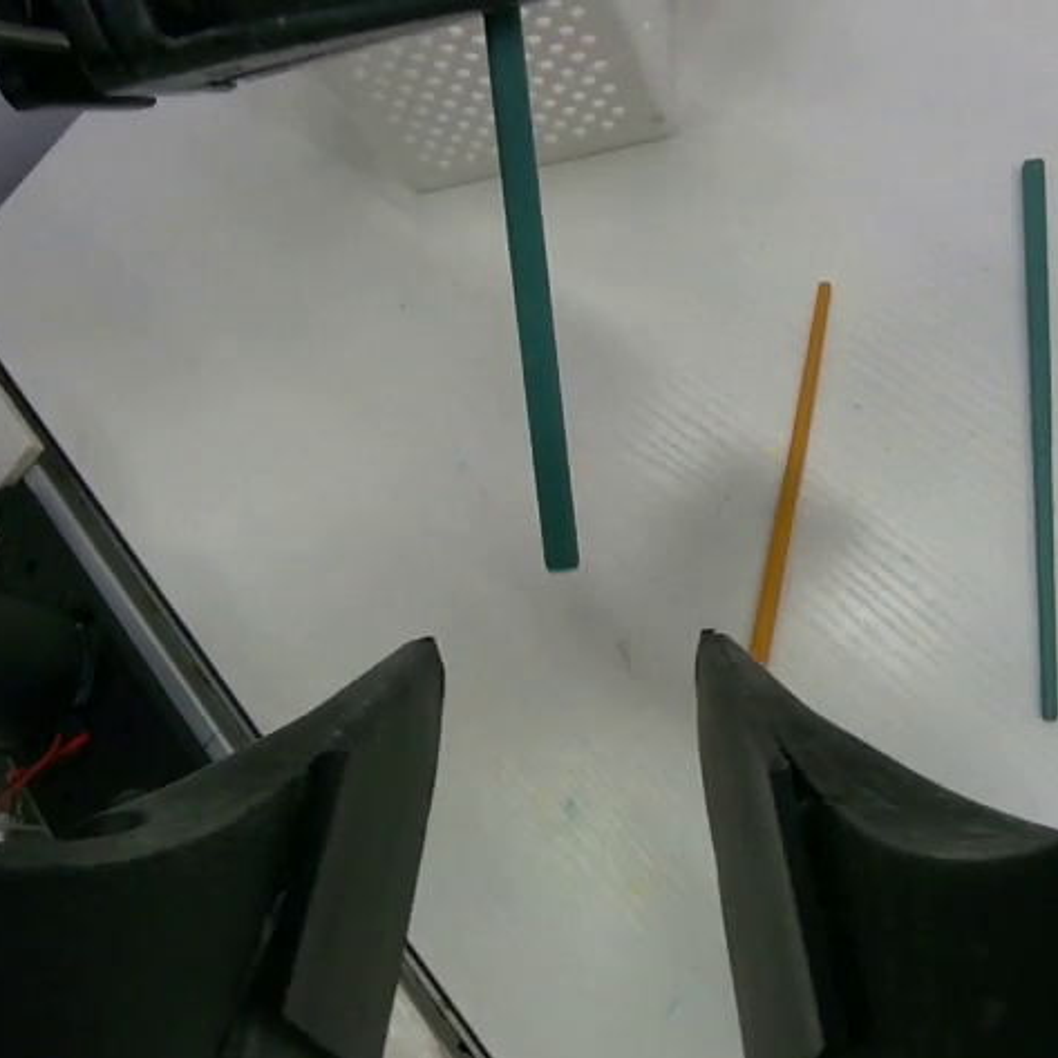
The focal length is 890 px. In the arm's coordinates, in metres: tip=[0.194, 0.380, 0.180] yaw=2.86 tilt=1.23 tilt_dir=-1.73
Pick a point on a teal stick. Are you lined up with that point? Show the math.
Teal stick: at (1034, 173)
Going straight down, the gripper lands at: (736, 749)
Offset right in the image ≈ 0.116 m
Offset up in the image ≈ 0.185 m
Image right, in the arm's axes = (cos(yaw), sin(yaw)) = (cos(2.86), sin(2.86)) = (-0.961, 0.278)
Image up, in the arm's axes = (-sin(yaw), cos(yaw)) = (-0.278, -0.961)
Move = offset right × image right + offset up × image up = 0.116 × (-0.961, 0.278) + 0.185 × (-0.278, -0.961) = (-0.163, -0.146) m
Target = tip + move = (0.194, 0.380) + (-0.163, -0.146) = (0.031, 0.234) m
Length of the move = √((-0.163)² + (-0.146)²) = 0.219 m
Lined up (within 0.02 m)? 0.219 ≥ 0.02, so no
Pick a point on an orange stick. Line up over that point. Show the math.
Orange stick: at (777, 564)
Going straight down, the gripper lands at: (736, 749)
Offset right in the image ≈ 0.018 m
Offset up in the image ≈ 0.059 m
Image right, in the arm's axes = (cos(yaw), sin(yaw)) = (cos(2.86), sin(2.86)) = (-0.961, 0.278)
Image up, in the arm's axes = (-sin(yaw), cos(yaw)) = (-0.278, -0.961)
Move = offset right × image right + offset up × image up = 0.018 × (-0.961, 0.278) + 0.059 × (-0.278, -0.961) = (-0.034, -0.052) m
Target = tip + move = (0.194, 0.380) + (-0.034, -0.052) = (0.160, 0.328) m
Length of the move = √((-0.034)² + (-0.052)²) = 0.062 m
Lined up before moving (within 0.02 m)? 0.062 ≥ 0.02, so no
